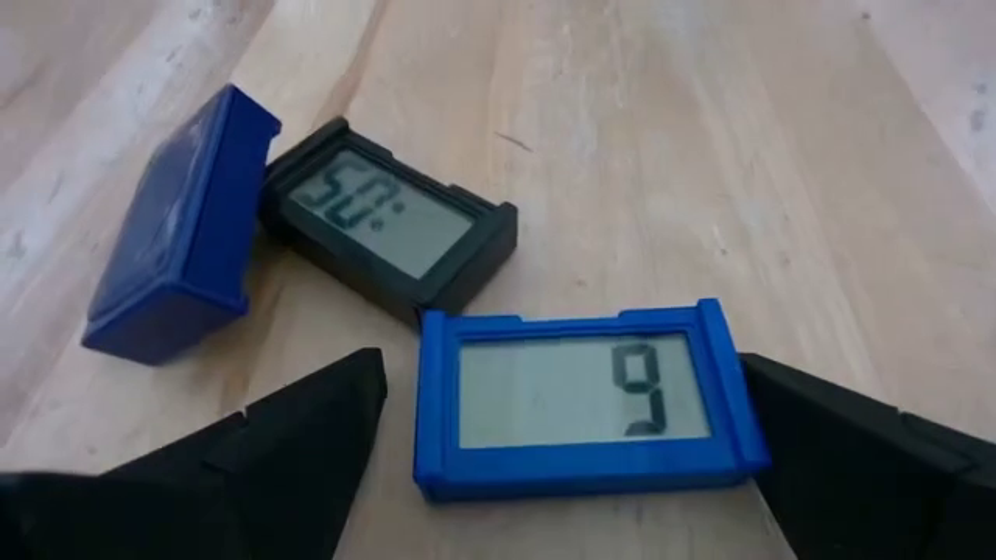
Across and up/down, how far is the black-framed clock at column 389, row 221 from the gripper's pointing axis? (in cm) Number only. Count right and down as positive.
[-3.8, -2.5]
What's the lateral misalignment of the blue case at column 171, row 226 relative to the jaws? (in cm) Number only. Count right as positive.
-7.8
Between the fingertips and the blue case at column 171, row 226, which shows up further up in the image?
the blue case at column 171, row 226
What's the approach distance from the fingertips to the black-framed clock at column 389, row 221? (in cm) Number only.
2.7
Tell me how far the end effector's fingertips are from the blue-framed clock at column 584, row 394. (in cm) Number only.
1.3
